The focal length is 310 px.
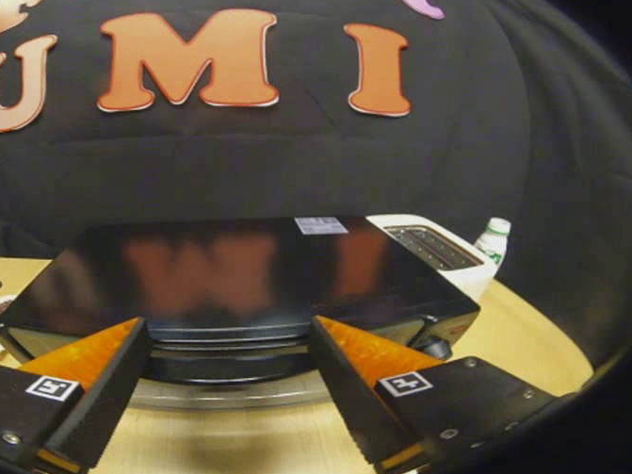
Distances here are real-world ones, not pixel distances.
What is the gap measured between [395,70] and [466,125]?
28.7cm

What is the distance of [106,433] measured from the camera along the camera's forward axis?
0.066 meters

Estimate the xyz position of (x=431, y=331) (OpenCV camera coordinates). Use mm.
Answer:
(88, 77, 205)

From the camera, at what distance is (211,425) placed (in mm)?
252

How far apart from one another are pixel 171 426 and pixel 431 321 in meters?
0.271

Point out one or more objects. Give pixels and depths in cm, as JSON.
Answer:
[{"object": "toaster oven", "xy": [234, 275], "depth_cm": 22.8}, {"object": "door handle", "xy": [230, 341], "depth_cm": 16.1}, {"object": "table", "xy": [230, 445], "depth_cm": 23.4}]

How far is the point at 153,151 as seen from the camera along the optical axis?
0.601m

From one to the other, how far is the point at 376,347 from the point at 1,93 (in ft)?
3.197

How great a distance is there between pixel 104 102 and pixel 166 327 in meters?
0.660

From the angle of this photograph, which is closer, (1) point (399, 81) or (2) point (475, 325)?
(2) point (475, 325)

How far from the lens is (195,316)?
17.5cm

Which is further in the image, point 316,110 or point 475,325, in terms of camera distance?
point 316,110

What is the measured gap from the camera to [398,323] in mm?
194

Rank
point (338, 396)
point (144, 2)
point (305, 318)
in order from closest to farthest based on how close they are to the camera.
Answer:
1. point (338, 396)
2. point (305, 318)
3. point (144, 2)

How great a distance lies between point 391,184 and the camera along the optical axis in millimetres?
788

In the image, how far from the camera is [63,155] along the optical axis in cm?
53.6

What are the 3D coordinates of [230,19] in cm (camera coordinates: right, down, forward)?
(-14.4, -54.7, 49.5)

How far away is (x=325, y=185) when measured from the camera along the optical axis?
74.3 cm
